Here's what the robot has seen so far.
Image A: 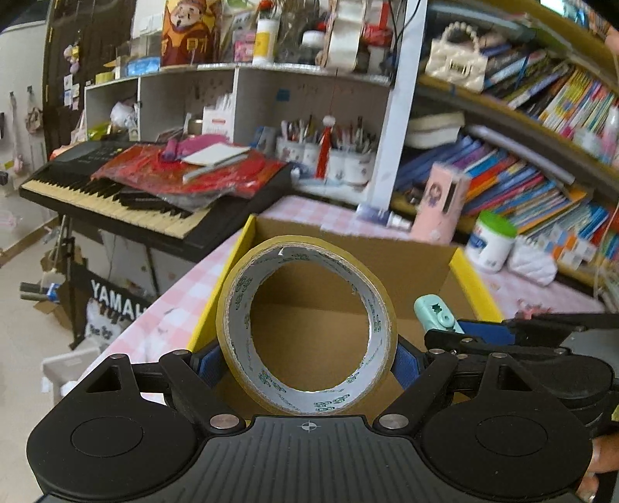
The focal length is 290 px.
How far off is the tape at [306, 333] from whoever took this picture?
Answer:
32.0 centimetres
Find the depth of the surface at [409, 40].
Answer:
39.8 centimetres
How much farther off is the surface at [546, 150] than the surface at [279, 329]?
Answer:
17.1 centimetres
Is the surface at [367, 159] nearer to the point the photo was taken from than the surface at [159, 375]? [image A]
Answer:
no
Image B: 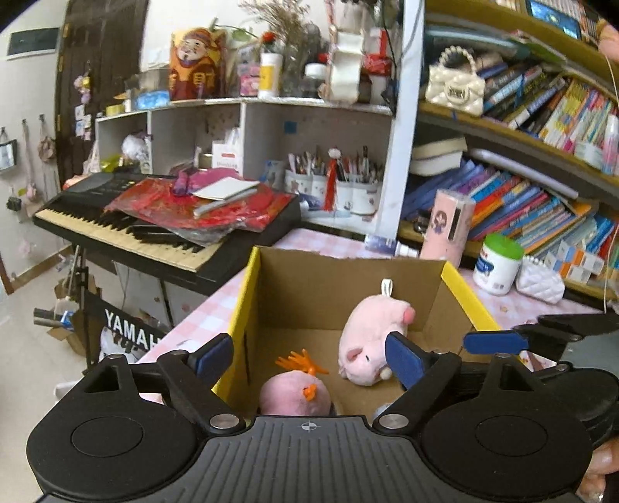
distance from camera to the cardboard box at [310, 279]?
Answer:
33.4 centimetres
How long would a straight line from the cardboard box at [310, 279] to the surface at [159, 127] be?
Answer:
85.9 centimetres
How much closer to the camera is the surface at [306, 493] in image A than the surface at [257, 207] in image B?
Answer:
54.0 centimetres
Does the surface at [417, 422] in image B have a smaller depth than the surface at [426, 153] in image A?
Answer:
yes
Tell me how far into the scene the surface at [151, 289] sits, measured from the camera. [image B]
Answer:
108.7 centimetres
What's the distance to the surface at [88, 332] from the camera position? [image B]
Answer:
96.6 centimetres
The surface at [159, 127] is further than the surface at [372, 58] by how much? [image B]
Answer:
25.8 centimetres
